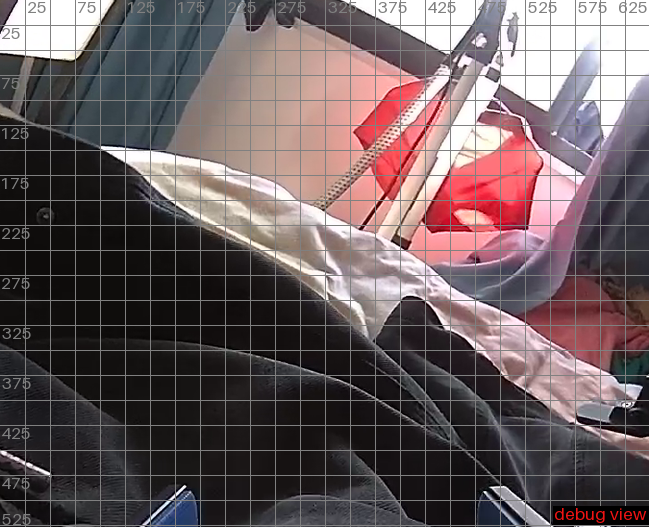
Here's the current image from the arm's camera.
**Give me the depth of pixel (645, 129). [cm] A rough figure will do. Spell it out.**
One hundred forty-seven centimetres.

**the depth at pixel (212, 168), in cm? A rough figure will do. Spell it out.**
Fifty-nine centimetres.

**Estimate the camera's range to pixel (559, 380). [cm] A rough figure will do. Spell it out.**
Sixty-three centimetres.

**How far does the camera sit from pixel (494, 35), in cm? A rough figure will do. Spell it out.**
One hundred eight centimetres.

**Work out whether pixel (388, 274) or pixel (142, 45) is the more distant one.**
Pixel (142, 45).

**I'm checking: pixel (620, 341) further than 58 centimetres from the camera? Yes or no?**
Yes.

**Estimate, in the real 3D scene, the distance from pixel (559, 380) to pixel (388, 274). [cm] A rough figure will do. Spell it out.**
Twenty centimetres.

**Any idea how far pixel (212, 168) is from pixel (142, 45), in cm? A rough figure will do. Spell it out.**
One hundred twenty-five centimetres.

